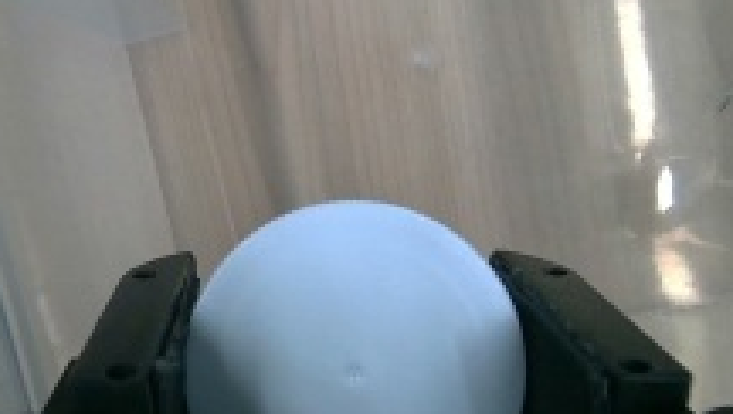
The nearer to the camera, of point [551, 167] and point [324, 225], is point [324, 225].
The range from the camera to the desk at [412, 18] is 17.8 centimetres.
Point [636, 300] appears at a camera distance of 18.9 centimetres.
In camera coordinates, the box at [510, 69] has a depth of 18.1 centimetres.
